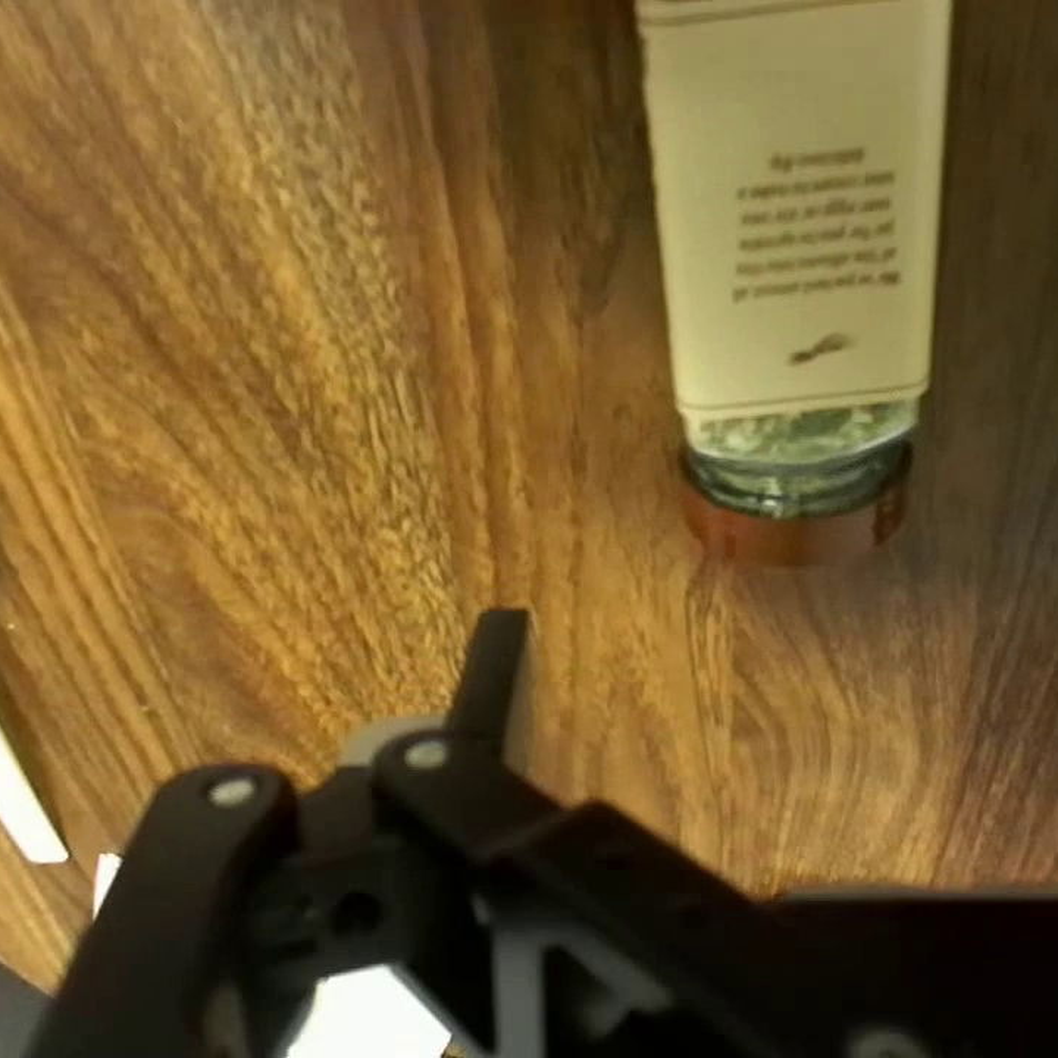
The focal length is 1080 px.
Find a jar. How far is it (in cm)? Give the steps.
Pixel: (800, 219)
Edge pixels: (663, 271), (936, 271)
Span in pixels = 936 − 663 = 273 px
Real span ≈ 4.2 cm
Distance from the camera = focal length × real span / span in pixels = 1080 × 4.2 / 273 = 16.6 cm
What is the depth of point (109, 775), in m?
0.29
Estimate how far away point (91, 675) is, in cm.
27.1
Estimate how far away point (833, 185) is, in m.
0.16
